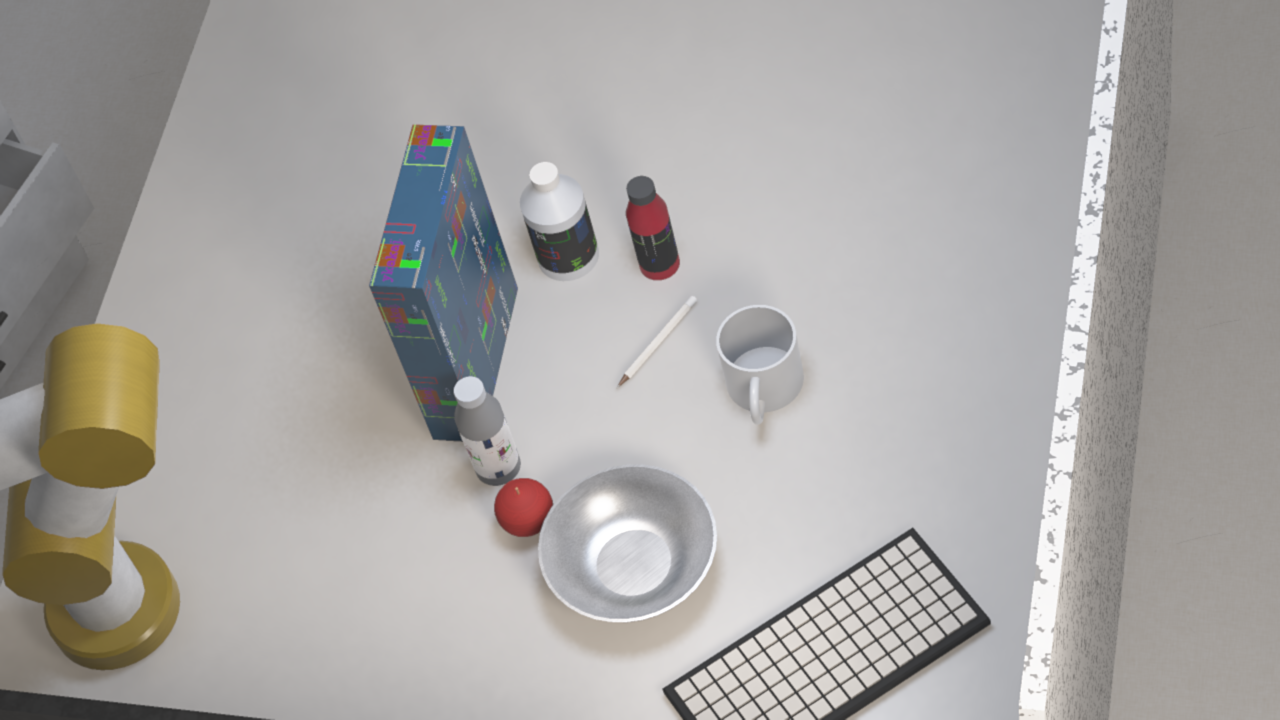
> How broad is the bottle at (558, 224)?
(A) 7 centimetres
(B) 3 centimetres
(A)
> What's the minimum gripper opening that fits around the bowl?
(A) 9 centimetres
(B) 2 centimetres
(C) 4 centimetres
(D) 18 centimetres
(D)
> The bowl is how far from the camera?
(A) 266 centimetres
(B) 462 centimetres
(A)
> How far does the box lie from the point of view of this shot?
(A) 70 centimetres
(B) 259 centimetres
(C) 134 centimetres
(B)
